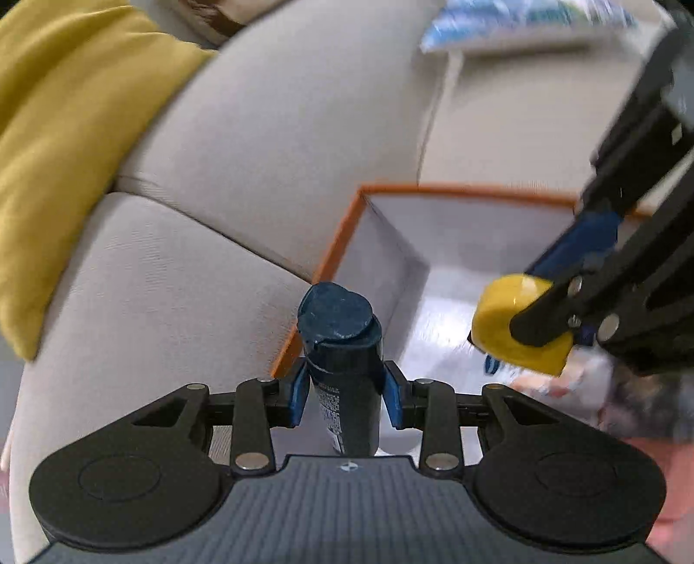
Measured from the camera, pixel (230, 201) is 27 centimeters away.
Between pixel (422, 260) and pixel (389, 78), the one more in the foreground is pixel (422, 260).
Of pixel (233, 213) and pixel (430, 399), the more remote from the camera is pixel (233, 213).
The distance of pixel (389, 78) from pixel (230, 201) is about 29 centimeters.
Pixel (549, 145) has a depth from the camera of 26 centimeters.
Pixel (264, 250) sits 29 centimeters from the camera.
